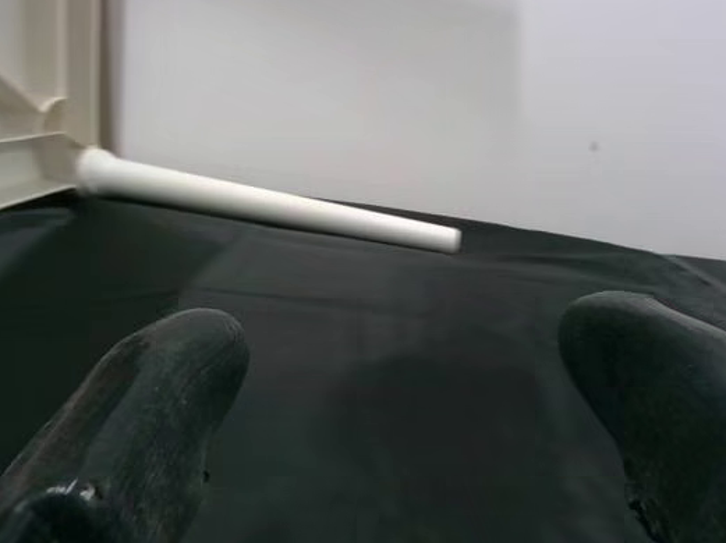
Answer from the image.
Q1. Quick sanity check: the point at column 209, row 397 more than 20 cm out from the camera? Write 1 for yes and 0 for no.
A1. 0

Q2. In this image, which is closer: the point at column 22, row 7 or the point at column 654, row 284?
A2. The point at column 22, row 7.

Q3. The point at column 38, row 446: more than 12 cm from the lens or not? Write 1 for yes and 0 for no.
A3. 0

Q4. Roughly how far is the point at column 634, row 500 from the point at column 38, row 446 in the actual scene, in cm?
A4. Approx. 8.0 cm.

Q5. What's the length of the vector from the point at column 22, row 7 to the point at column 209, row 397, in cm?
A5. Approx. 48.3 cm.

